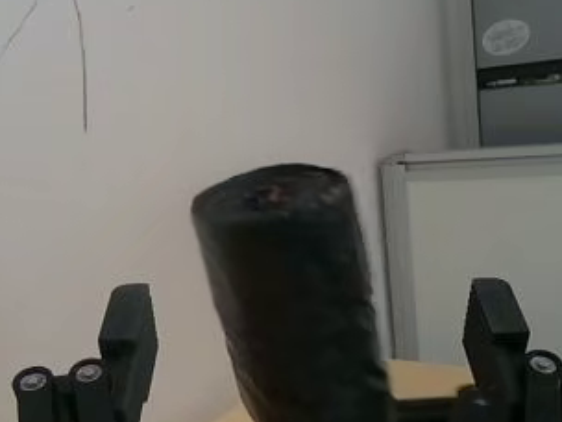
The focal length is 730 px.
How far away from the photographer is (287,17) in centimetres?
65.9

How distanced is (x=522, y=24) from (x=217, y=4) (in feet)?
2.100

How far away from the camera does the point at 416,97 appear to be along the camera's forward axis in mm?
932

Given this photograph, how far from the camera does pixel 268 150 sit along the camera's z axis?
2.128 ft

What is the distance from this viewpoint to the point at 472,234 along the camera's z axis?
0.853 metres

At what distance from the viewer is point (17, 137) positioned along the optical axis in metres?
0.436

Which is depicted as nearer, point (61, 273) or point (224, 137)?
point (61, 273)

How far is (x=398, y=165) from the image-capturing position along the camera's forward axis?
877mm

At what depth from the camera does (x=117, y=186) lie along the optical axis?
50.8 centimetres

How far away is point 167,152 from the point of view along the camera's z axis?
21.38 inches

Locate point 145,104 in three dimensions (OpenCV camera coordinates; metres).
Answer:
(-0.096, -0.074, 0.518)

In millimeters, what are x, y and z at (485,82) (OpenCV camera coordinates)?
(307, -192, 1101)

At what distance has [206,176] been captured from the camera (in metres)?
0.586

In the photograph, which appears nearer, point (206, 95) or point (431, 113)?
point (206, 95)

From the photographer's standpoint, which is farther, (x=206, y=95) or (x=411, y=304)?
(x=411, y=304)

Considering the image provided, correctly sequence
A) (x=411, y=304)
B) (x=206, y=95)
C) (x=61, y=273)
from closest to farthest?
(x=61, y=273), (x=206, y=95), (x=411, y=304)

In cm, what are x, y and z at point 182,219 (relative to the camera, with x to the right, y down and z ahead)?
(-7.7, 0.7, 56.8)

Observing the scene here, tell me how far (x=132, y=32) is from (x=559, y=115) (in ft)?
2.526

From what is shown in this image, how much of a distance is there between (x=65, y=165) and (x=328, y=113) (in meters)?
0.334

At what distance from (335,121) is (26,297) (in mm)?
387

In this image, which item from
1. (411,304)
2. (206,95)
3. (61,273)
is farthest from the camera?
(411,304)

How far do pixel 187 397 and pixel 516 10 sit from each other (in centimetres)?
76.6

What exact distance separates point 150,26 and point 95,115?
3.12 inches
